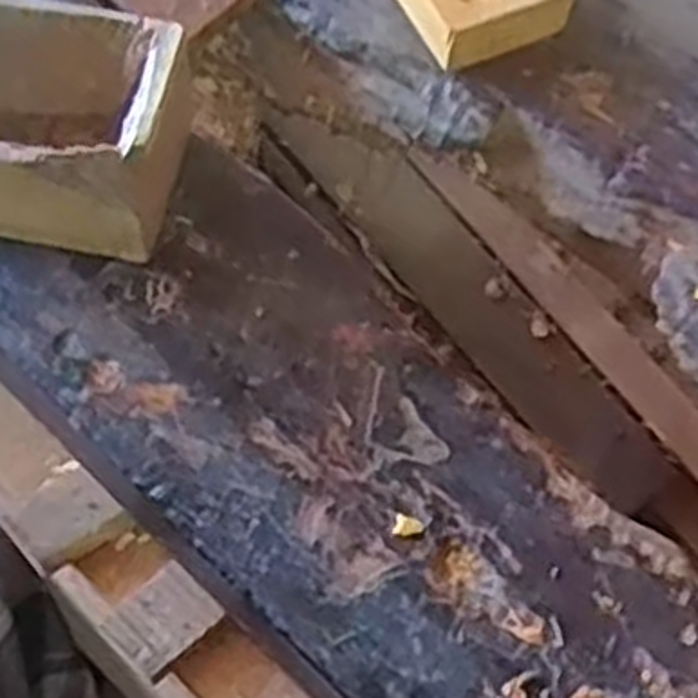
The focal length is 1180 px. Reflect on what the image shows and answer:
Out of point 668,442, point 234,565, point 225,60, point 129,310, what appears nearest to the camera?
point 234,565

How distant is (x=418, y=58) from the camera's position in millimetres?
574

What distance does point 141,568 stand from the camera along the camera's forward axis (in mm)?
513

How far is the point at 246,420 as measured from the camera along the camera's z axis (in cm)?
47.8

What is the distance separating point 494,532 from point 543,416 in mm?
527

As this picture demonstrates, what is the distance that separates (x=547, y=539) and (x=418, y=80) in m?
0.23

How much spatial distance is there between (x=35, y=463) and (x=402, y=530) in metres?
0.18

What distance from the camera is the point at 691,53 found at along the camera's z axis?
58.7 centimetres

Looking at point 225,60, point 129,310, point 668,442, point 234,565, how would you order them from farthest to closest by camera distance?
point 668,442 → point 225,60 → point 129,310 → point 234,565

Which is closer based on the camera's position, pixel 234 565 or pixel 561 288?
pixel 234 565

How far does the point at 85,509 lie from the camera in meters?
0.51

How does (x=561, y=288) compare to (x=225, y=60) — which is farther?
(x=561, y=288)

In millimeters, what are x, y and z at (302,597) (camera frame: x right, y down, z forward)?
(-18, 95, 446)

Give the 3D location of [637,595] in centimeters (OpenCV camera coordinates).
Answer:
(10.9, 9.4, 45.8)

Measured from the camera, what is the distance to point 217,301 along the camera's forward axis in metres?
0.50

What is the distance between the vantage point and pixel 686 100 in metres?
0.57

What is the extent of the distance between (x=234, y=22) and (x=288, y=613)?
1.045ft

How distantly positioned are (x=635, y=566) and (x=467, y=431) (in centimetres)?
8.2

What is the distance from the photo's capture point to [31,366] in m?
0.48

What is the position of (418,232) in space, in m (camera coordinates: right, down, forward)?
(0.056, -0.096, 0.991)

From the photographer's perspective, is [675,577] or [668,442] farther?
[668,442]

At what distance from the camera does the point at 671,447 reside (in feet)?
3.13

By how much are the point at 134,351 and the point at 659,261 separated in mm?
242
